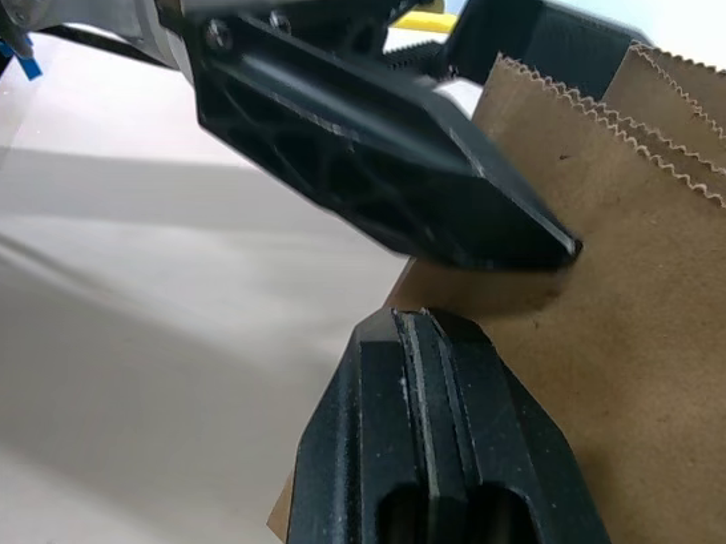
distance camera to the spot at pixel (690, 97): 11.1 centimeters
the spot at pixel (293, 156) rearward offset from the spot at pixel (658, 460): 2.1 centimeters
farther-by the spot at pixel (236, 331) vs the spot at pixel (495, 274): 11.9 centimeters
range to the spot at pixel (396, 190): 9.2 centimeters
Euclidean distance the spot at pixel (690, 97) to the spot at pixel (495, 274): 6.2 centimeters
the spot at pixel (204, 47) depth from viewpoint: 10.2 centimeters
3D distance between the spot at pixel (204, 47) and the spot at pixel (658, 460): 10.7 centimeters
